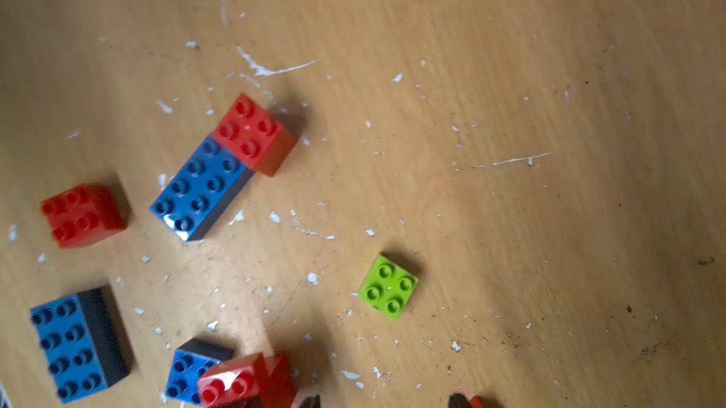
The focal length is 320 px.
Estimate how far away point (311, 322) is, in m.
0.23
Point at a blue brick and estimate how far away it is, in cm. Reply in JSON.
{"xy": [210, 179], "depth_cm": 20.2}
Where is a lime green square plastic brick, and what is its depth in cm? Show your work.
Position in the image: (390, 285)
Endpoints: (376, 308), (400, 266)
Apparent span = sqrt((400 - 376)^2 + (308 - 266)^2) = 48 px
Actual span ≈ 3.1 cm
Distance from the camera = focal length * actual span / apparent span = 320 * 3.1 / 48 = 20.7 cm
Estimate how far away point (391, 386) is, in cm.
23.6
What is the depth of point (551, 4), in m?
0.23
